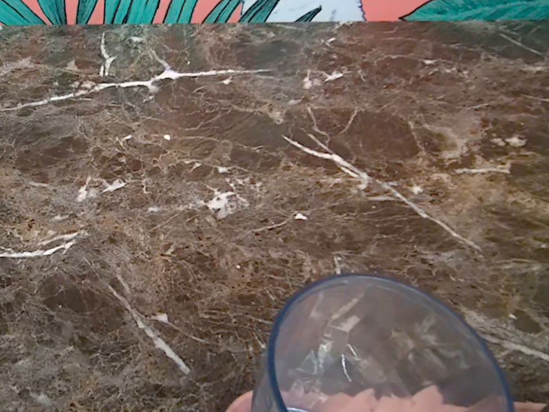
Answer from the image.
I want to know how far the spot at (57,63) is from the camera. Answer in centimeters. That's 48.9 cm.
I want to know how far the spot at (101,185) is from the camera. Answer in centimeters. That's 40.5 cm.
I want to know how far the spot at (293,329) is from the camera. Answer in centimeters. That's 21.7 cm.
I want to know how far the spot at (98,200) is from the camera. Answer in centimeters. That's 39.5 cm.
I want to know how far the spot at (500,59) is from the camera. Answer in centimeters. That's 59.3 cm.
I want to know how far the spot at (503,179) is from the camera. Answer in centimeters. That's 49.3 cm.
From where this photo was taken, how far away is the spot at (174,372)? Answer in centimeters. 32.5 cm.
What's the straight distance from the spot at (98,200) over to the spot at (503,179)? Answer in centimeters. Best guess: 33.4 cm.
